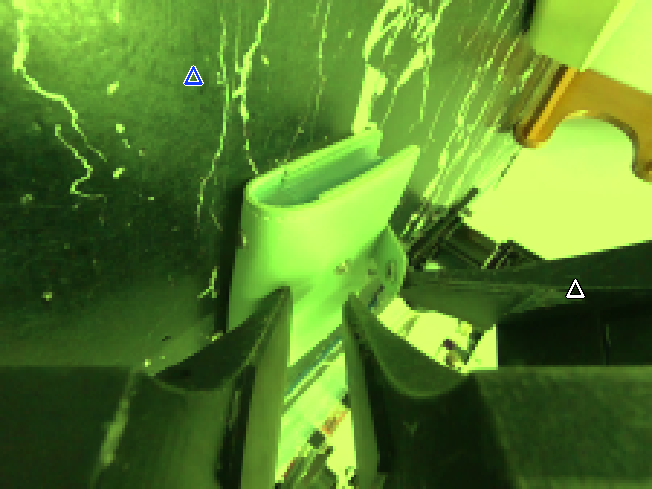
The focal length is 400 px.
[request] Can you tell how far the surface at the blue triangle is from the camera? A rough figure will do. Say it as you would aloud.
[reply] Seventy-eight millimetres.
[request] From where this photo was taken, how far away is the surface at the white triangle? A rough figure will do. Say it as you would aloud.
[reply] One hundred fifty-five millimetres.
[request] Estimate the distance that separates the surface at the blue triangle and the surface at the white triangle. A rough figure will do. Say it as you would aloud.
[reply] One hundred fifty-five millimetres.
